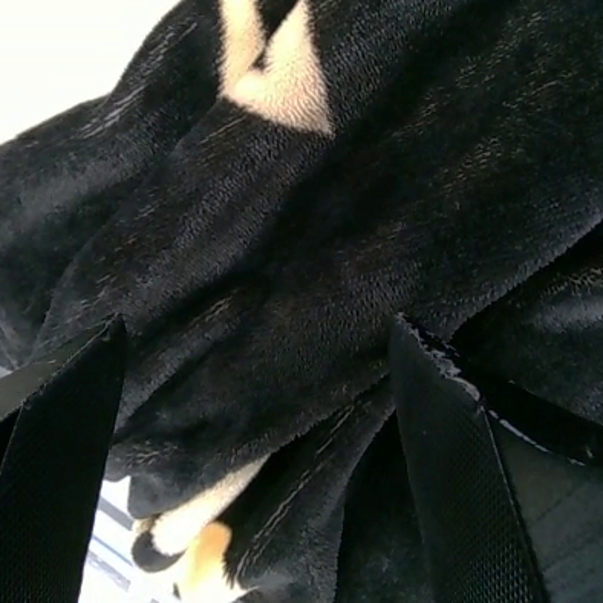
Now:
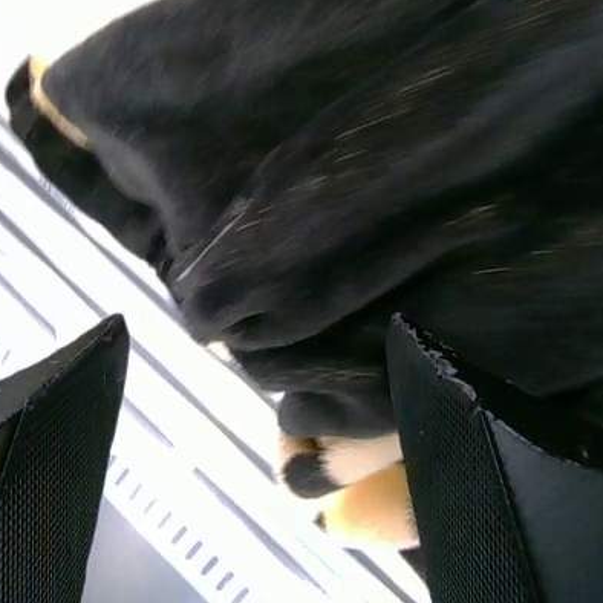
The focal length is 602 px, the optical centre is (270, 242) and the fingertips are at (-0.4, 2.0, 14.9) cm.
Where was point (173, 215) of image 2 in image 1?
[10, 336]
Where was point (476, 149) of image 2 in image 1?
[197, 259]
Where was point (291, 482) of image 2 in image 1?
[141, 561]
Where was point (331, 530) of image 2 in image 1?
[183, 597]
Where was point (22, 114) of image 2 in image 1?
out of view
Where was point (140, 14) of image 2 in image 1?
out of view
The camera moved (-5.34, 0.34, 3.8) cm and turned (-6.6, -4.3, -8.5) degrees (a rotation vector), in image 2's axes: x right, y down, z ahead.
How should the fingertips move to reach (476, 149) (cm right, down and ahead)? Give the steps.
Match in image 1: (197, 259)
Lens distortion: small
With the camera's turn undone = (197, 259) rotated by (6.6, 4.3, 8.5) degrees = (246, 182)
Parallax in x = 246 - 476 = -230 px
Pixels from centre = 246 - 270 = -24 px
Depth = (focal length × move right - pixels from centre × move ahead) / parallax = (602 × (-5.34) - (-24) × 3.8) / (-230) = (-3214.68 - (-91.2)) / (-230) = -3123.48 / (-230) = 13.6 cm
Right of the camera = (x - centre x) × depth / focal length = (476 - 270) × 13.6 / 602 = 4.7 cm
Down from the camera = (y - centre y) × depth / focal length = (149 - 242) × 13.6 / 602 = -2.1 cm
Offset = (right, down, depth) - fingertips = (4.7, -2.1, 13.6) - (-0.4, 2.0, 14.9) = (5.1, -4.1, -1.3) cm
Would the fingertips close on that exact spot? no
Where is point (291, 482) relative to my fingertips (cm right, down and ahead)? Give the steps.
Match in image 1: (141, 561)
Lens distortion: small
With the camera's turn undone = (141, 561) rotated by (6.6, 4.3, 8.5) degrees = (155, 456)
Parallax in x = 155 - 291 = -136 px
Pixels from centre = 155 - 270 = -115 px
Depth = (focal length × move right - pixels from centre × move ahead) / parallax = (602 × (-5.34) - (-115) × 3.8) / (-136) = (-3214.68 - (-437)) / (-136) = -2777.68 / (-136) = 20.4 cm
Right of the camera = (x - centre x) × depth / focal length = (291 - 270) × 20.4 / 602 = 0.7 cm
Down from the camera = (y - centre y) × depth / focal length = (482 - 242) × 20.4 / 602 = 8.1 cm
Offset = (right, down, depth) - fingertips = (0.7, 8.1, 20.4) - (-0.4, 2.0, 14.9) = (1.1, 6.1, 5.5) cm
Would the fingertips close on that exact spot? no
